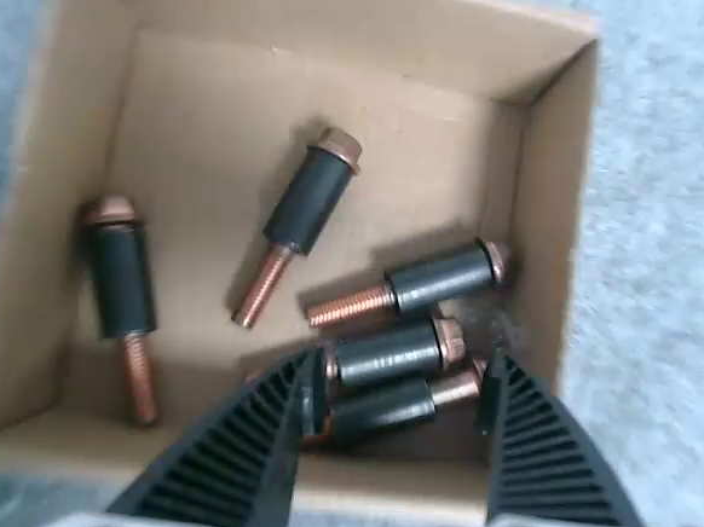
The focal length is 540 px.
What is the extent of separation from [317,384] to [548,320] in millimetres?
85

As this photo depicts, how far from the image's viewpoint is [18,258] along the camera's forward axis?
15.2 cm

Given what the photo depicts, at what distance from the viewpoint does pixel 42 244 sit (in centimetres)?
16.3

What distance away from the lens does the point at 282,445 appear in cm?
10.0

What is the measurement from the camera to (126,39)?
0.635ft

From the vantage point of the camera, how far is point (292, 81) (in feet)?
0.67

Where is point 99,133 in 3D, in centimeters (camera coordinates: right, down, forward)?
(-8.5, -4.4, 18.7)

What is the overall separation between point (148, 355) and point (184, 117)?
0.09 metres

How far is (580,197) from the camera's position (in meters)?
0.16

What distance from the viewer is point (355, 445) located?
18.7cm

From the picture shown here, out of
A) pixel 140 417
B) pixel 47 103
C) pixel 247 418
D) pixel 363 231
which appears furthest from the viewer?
pixel 363 231

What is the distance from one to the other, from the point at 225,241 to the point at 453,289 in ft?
0.27

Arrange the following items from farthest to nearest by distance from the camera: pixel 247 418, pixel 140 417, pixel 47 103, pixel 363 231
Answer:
pixel 363 231 → pixel 140 417 → pixel 47 103 → pixel 247 418

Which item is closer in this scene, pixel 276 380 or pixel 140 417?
pixel 276 380

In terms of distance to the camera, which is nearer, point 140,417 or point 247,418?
point 247,418

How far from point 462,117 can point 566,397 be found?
0.11 m

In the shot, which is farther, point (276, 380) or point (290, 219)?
point (290, 219)

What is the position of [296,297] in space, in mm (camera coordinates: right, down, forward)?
(-20, 12, 198)

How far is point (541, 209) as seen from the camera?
0.605 ft

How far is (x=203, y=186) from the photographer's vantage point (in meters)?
0.20

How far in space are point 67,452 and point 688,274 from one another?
0.23 m

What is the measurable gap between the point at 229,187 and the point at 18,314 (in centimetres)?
7.7

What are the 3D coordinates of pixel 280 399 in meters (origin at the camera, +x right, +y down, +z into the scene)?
(-0.014, 0.027, 0.109)
